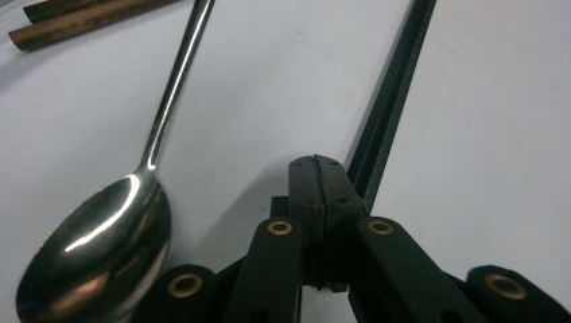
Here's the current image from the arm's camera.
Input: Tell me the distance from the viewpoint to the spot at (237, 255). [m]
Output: That's 0.104 m.
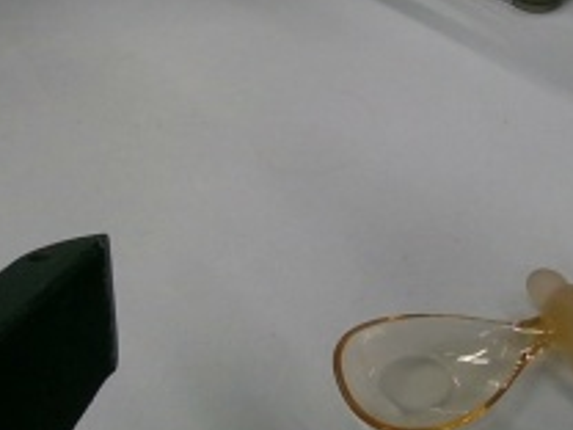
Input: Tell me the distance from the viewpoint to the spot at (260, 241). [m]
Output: That's 0.164 m.
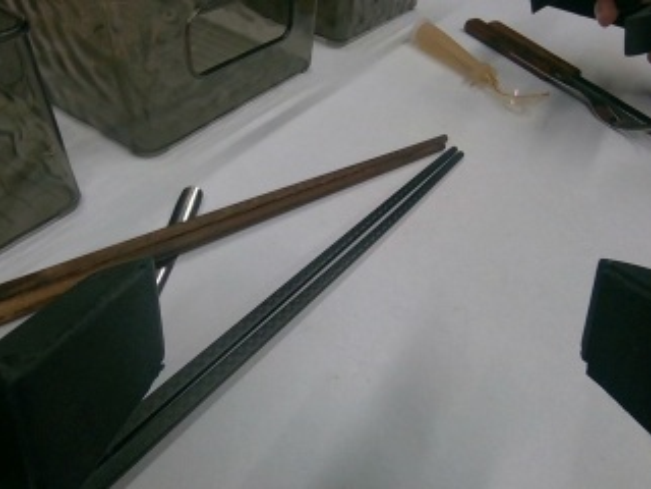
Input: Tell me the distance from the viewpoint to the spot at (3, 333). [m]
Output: That's 0.153 m.
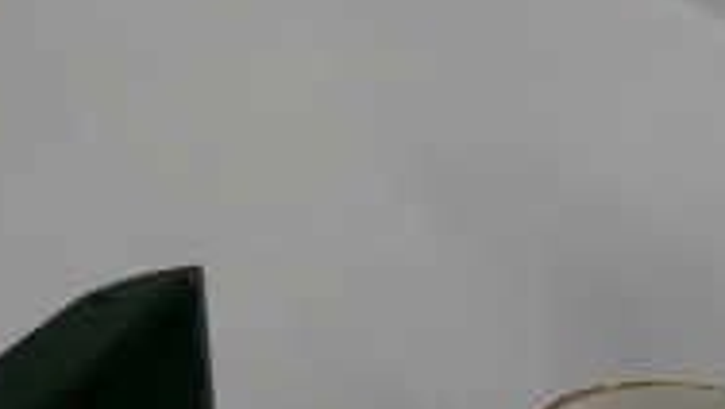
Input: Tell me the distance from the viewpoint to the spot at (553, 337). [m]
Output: That's 0.148 m.
